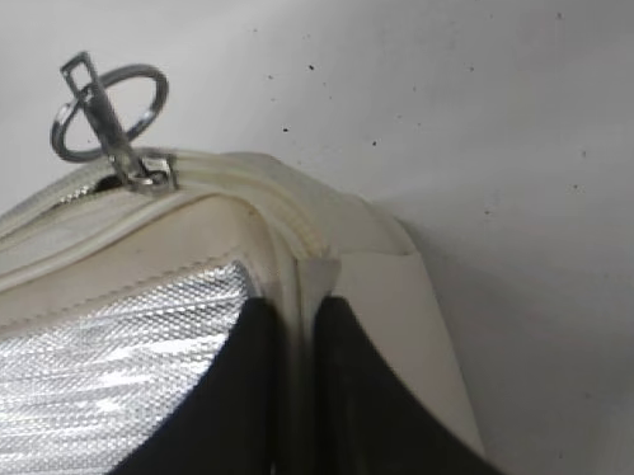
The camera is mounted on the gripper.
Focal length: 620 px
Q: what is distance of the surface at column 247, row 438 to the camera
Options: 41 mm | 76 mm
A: 76 mm
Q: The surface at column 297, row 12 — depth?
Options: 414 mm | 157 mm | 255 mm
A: 255 mm
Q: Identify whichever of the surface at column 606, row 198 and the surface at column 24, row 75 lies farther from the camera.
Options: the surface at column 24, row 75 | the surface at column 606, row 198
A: the surface at column 24, row 75
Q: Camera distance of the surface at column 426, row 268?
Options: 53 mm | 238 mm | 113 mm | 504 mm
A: 238 mm
